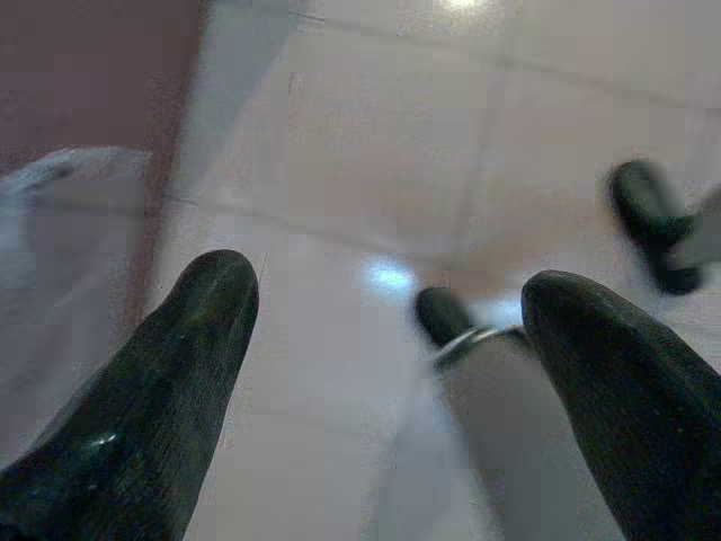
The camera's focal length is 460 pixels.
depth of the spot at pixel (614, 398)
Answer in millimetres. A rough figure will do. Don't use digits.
Seventy-three millimetres.
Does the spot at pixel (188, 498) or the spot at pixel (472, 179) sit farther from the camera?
The spot at pixel (472, 179).
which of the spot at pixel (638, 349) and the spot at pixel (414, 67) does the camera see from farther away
The spot at pixel (414, 67).
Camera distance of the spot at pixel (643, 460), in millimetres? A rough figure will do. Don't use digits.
Sixty-six millimetres.
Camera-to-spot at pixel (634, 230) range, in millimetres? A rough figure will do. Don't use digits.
Six hundred twenty-four millimetres.
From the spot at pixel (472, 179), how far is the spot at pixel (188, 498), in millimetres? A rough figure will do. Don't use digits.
Six hundred four millimetres.
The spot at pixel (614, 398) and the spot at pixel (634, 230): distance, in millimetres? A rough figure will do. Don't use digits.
Six hundred forty-nine millimetres.
